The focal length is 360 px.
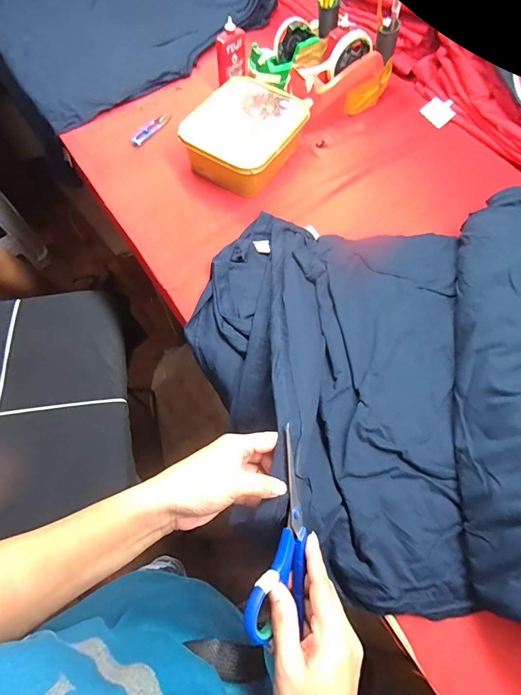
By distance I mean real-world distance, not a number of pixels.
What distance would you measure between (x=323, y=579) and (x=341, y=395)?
8.37 inches

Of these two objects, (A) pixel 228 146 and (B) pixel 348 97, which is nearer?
(A) pixel 228 146

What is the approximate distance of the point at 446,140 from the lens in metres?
0.678

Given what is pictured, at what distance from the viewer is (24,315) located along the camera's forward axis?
0.703 meters

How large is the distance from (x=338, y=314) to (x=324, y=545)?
0.943 ft

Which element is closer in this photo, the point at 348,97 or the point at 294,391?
the point at 294,391

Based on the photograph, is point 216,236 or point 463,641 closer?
point 463,641

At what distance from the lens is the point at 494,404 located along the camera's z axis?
0.420 m

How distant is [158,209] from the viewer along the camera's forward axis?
594mm

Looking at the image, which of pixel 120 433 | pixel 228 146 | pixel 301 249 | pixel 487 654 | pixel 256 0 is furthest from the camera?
pixel 256 0

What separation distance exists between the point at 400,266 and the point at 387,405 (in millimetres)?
231

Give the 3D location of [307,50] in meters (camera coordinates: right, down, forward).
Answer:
(0.092, -0.581, 0.703)

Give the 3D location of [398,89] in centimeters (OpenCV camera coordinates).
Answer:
(28.4, -52.9, 73.7)

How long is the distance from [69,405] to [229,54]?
706mm

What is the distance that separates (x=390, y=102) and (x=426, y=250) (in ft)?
1.240

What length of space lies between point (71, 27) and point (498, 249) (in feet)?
3.278

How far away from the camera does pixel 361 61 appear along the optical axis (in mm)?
644

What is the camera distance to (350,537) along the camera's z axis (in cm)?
39.9

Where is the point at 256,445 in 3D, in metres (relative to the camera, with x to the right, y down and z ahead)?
(-0.004, 0.092, 0.338)

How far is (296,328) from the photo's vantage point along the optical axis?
1.474ft

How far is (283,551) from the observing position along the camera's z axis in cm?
31.1

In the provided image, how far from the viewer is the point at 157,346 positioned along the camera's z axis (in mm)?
1438

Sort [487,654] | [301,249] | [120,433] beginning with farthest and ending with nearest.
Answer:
[120,433] > [301,249] > [487,654]
